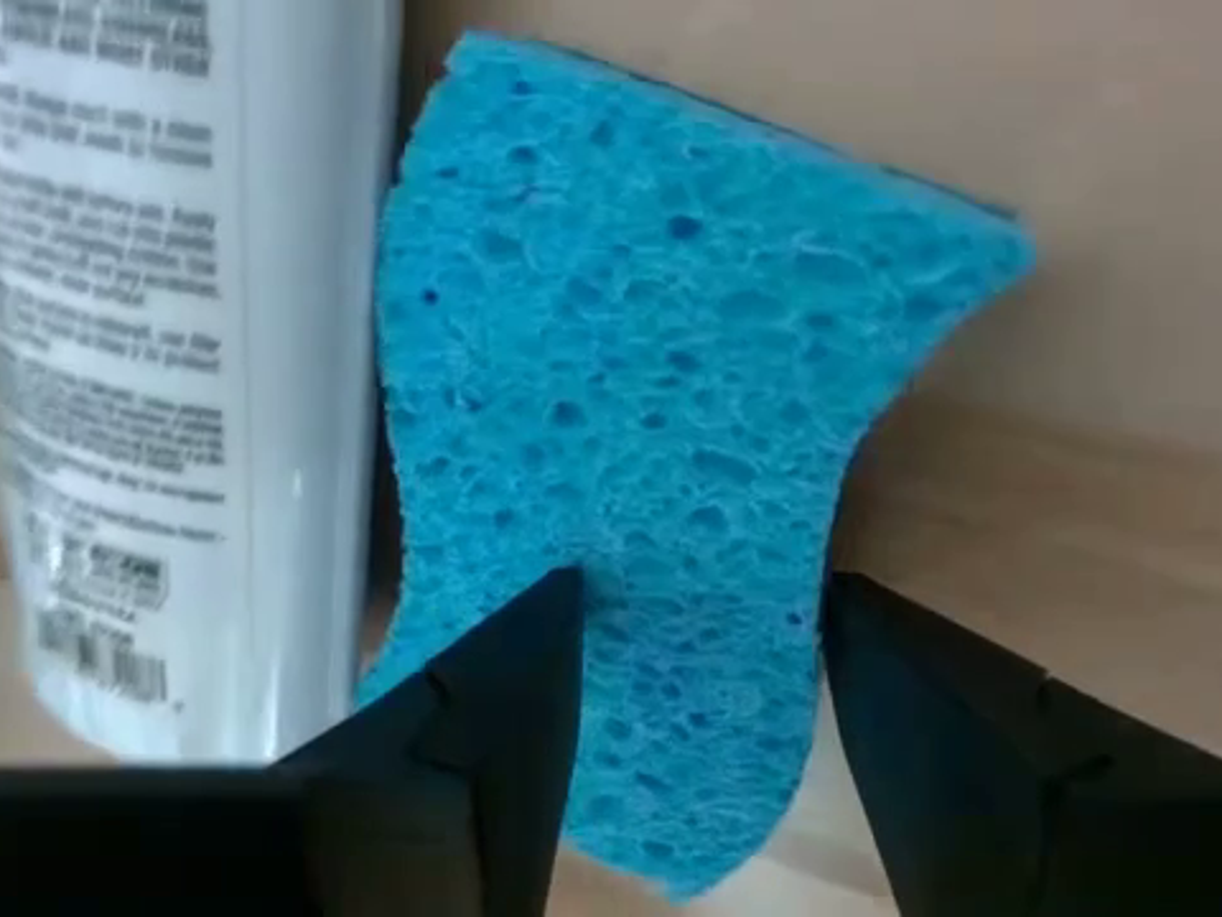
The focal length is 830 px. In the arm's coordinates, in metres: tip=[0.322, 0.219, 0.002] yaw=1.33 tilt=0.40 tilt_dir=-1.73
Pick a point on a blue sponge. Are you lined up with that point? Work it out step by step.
Blue sponge: at (675, 289)
Going straight down, the gripper lands at: (709, 605)
Gap right in the image ≈ -0.004 m
Gap up in the image ≈ 0.042 m
Image right, in the arm's axes = (cos(yaw), sin(yaw)) = (cos(1.33), sin(1.33)) = (0.238, 0.971)
Image up, in the arm's axes = (-sin(yaw), cos(yaw)) = (-0.971, 0.238)
Move = gap right × image right + gap up × image up = -0.004 × (0.238, 0.971) + 0.042 × (-0.971, 0.238) = (-0.042, 0.006) m
New position = tip + move = (0.322, 0.219) + (-0.042, 0.006) = (0.280, 0.225) m
Distance to move = √((-0.042)² + 0.006²) = 0.042 m
Lined up (within 0.02 m)? 0.042 ≥ 0.02, so no
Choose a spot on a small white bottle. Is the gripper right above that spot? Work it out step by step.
Small white bottle: at (174, 123)
Going straight down, the gripper lands at: (709, 605)
Gap right in the image ≈ -0.059 m
Gap up in the image ≈ 0.060 m
Image right, in the arm's axes = (cos(yaw), sin(yaw)) = (cos(1.33), sin(1.33)) = (0.238, 0.971)
Image up, in the arm's axes = (-sin(yaw), cos(yaw)) = (-0.971, 0.238)
Move = gap right × image right + gap up × image up = -0.059 × (0.238, 0.971) + 0.060 × (-0.971, 0.238) = (-0.072, -0.043) m
New position = tip + move = (0.322, 0.219) + (-0.072, -0.043) = (0.250, 0.176) m
Distance to move = √((-0.072)² + (-0.043)²) = 0.084 m
Lined up (within 0.02 m)? 0.084 ≥ 0.02, so no
